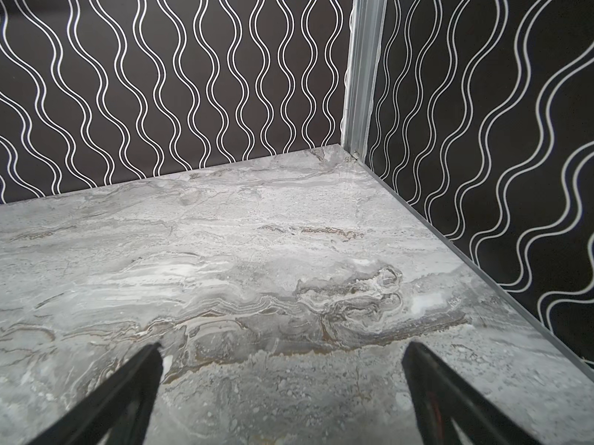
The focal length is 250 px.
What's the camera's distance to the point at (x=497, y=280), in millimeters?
Roughly 296 millimeters.
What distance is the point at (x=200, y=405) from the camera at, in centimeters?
Roughly 17.0 centimeters.
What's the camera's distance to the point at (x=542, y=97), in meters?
Roughly 0.222 meters.
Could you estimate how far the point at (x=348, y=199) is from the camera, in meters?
Roughly 0.347 meters.
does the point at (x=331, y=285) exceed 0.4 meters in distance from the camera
No.
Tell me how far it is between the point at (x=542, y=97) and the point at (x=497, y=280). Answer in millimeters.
Roughly 178 millimeters.
